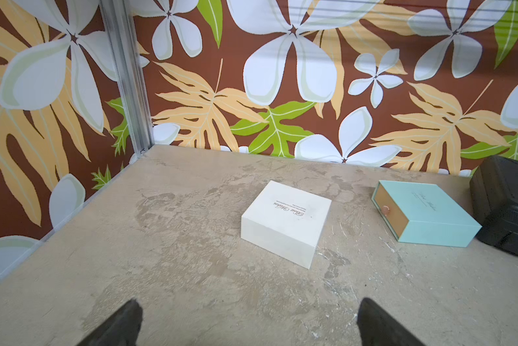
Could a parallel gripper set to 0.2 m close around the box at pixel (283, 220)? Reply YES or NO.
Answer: YES
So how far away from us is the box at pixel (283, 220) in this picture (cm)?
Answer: 26.5
